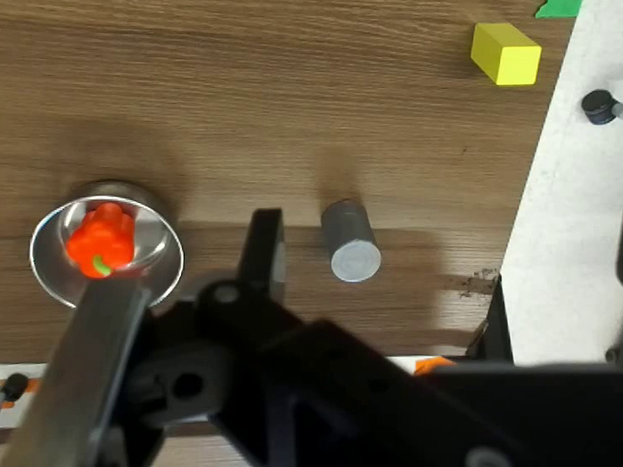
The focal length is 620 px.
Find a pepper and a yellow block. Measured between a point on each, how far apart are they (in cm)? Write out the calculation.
Pepper: pixel (101, 241), depth ≈ 48.6 cm
Yellow block: pixel (506, 51), depth ≈ 46.0 cm
Offset in the image plane ≈ 34.3 cm
Depth offset = 48.6 - 46.0 = 2.6 cm
Total distance = sqrt(offset in the image plane^2 + depth offset^2) = sqrt(34.3^2 + 2.6^2) = 34.4 cm
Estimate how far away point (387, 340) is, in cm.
67.2
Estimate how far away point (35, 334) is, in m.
0.596
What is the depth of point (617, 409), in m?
0.088
